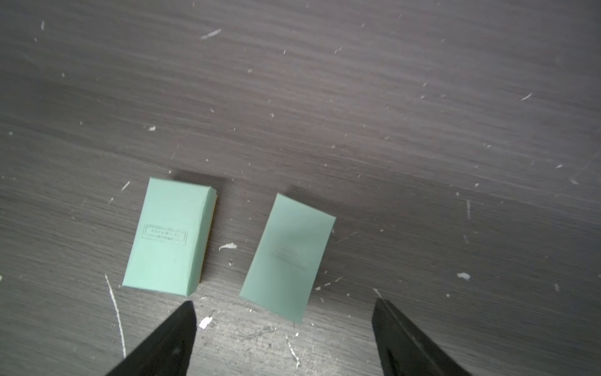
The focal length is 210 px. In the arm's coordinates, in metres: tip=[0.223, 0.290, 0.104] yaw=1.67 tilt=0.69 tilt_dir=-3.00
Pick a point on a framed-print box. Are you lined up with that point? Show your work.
Framed-print box: pixel (168, 235)
Spot straight below the gripper: (295, 284)
Gap right in the picture ~ -0.099 m
Gap up in the picture ~ 0.032 m
Picture right, in the arm's axes = (cos(yaw), sin(yaw)) = (cos(1.67), sin(1.67)) = (-0.099, 0.995)
Picture up, in the arm's axes = (-sin(yaw), cos(yaw)) = (-0.995, -0.099)
Move = gap right * picture right + gap up * picture up = -0.099 * (-0.099, 0.995) + 0.032 * (-0.995, -0.099) = (-0.022, -0.102) m
New position = tip + move = (0.223, 0.290) + (-0.022, -0.102) = (0.201, 0.188) m
Length of the move = sqrt((-0.022)**2 + (-0.102)**2) = 0.104 m
Lined up (within 0.02 m)? 0.104 >= 0.02, so no
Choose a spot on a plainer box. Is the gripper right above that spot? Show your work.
Plainer box: pixel (288, 253)
Spot straight below the gripper: (295, 284)
Gap right in the picture ~ -0.006 m
Gap up in the picture ~ 0.020 m
Picture right, in the arm's axes = (cos(yaw), sin(yaw)) = (cos(1.67), sin(1.67)) = (-0.099, 0.995)
Picture up, in the arm's axes = (-sin(yaw), cos(yaw)) = (-0.995, -0.099)
Move = gap right * picture right + gap up * picture up = -0.006 * (-0.099, 0.995) + 0.020 * (-0.995, -0.099) = (-0.019, -0.008) m
New position = tip + move = (0.223, 0.290) + (-0.019, -0.008) = (0.204, 0.282) m
Length of the move = sqrt((-0.019)**2 + (-0.008)**2) = 0.021 m
Lined up (within 0.02 m)? 0.021 >= 0.02, so no
